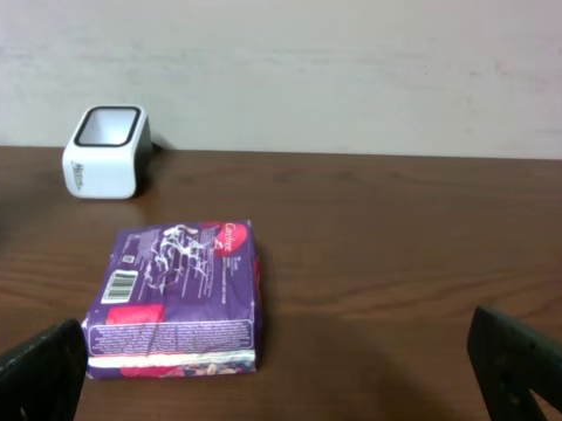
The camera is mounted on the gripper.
<question>The gripper must shift which way to line up with the purple pack at (172, 323), left or right?</question>
<answer>Left.</answer>
<question>For this image, determine the depth of the purple pack at (172, 323). [centimeters]</question>
<answer>Approx. 24.2 cm.</answer>
